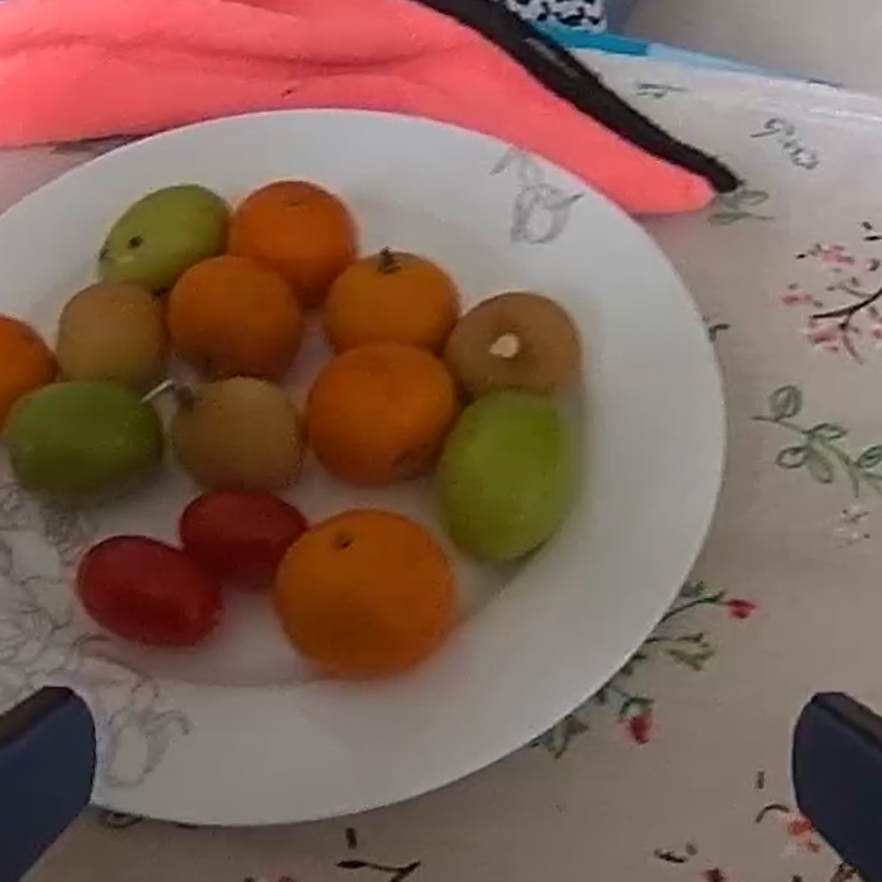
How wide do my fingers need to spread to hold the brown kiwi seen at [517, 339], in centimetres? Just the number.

2.9

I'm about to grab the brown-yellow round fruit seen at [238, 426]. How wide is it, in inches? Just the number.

1.1

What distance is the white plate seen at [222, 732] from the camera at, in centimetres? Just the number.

19.8

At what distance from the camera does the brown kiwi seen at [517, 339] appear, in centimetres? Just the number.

23.2

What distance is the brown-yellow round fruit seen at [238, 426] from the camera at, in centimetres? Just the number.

22.3

